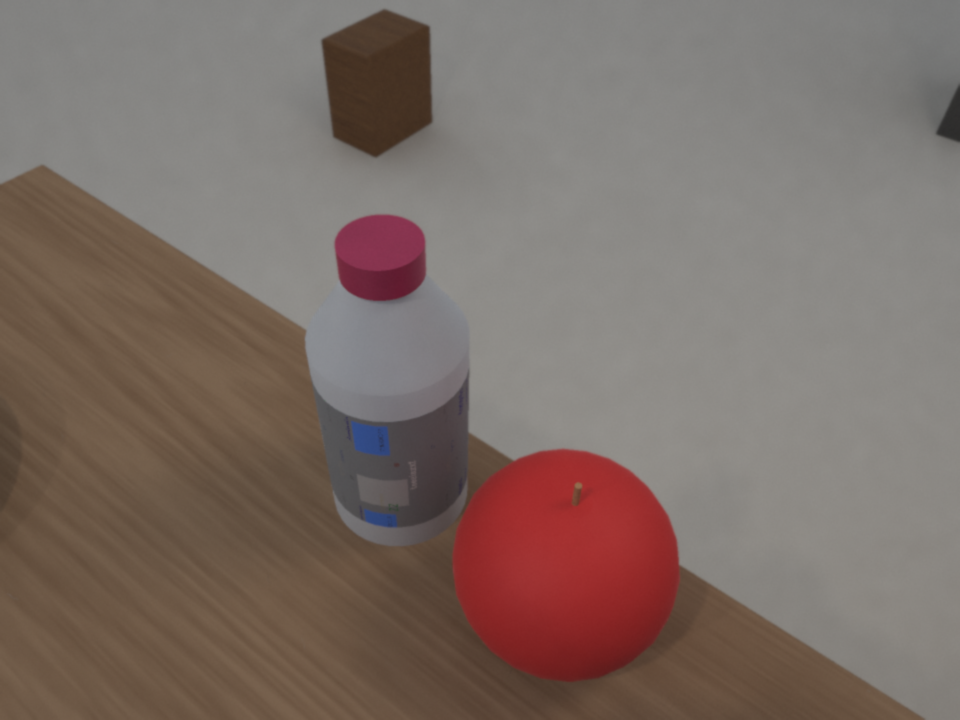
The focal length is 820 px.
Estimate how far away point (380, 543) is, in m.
0.354
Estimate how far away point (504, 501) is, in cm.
28.7
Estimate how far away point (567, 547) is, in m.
0.270
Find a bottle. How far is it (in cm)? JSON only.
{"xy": [391, 386], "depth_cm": 28.3}
